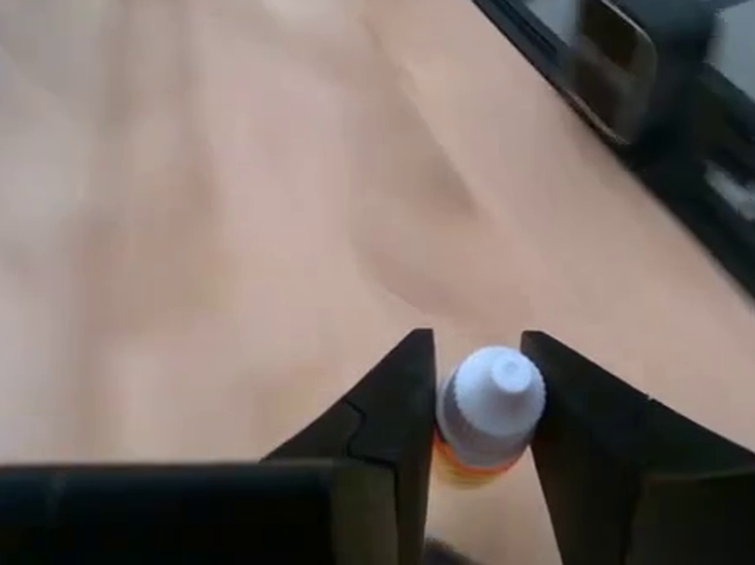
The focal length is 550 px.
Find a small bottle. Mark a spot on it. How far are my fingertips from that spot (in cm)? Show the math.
Where the fingertips would meet: pixel (481, 360), depth ≈ 11.0 cm
Small bottle: pixel (491, 396), depth ≈ 8.2 cm
Ahead = object depth − fingertip depth = 8.2 − 11.0 = -2.8 cm
Right of the fingertips ≈ -0.1 cm
Down from the fingertips ≈ 0.1 cm
Total distance = √(ahead² + right² + down²) = √((-2.8)² + (-0.1)² + 0.1²) = 2.8 cm
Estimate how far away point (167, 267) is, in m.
0.212
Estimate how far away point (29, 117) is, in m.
0.292
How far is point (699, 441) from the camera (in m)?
0.063
